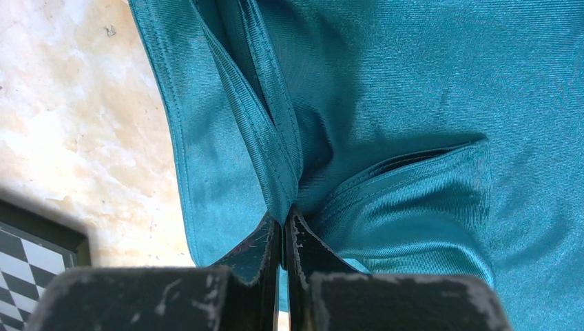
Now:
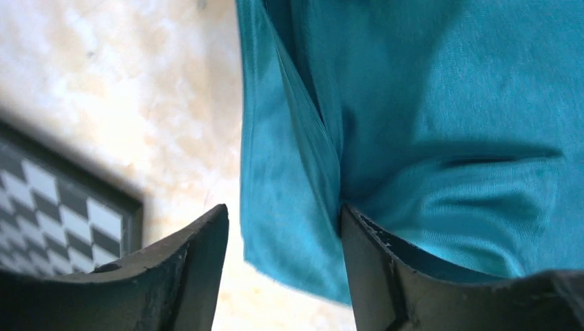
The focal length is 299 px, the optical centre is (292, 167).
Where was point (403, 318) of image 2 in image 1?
on the gripper
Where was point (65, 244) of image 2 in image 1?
[6, 289]
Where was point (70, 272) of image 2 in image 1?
[16, 315]
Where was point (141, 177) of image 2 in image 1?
[80, 209]
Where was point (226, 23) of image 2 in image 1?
[139, 49]
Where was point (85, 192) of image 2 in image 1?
[17, 232]
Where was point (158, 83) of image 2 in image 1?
[80, 113]
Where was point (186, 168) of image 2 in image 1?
[125, 197]
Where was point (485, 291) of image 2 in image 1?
on the gripper
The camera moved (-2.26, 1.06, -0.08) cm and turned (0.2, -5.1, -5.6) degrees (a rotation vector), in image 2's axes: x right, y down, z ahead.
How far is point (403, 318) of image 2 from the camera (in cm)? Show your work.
Match in image 1: it moves with the camera, so can't triangulate
Depth by eye: about 6.7 cm
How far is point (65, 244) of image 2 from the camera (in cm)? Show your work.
Match in image 1: (6, 289)
Lens distortion: small
With the camera's turn undone = (6, 289) rotated by (-0.2, 5.1, 5.6) degrees = (43, 256)
Disparity in x = 43 - 65 = -22 px
Pixels from centre = 43 - 292 = -249 px
Depth = (focal length * move right - pixels from centre * move ahead) / disparity = (299 * (-2.26) - (-249) * (-0.08)) / (-22) = (-675.74 - 19.92) / (-22) = -695.66 / (-22) = 31.6 cm
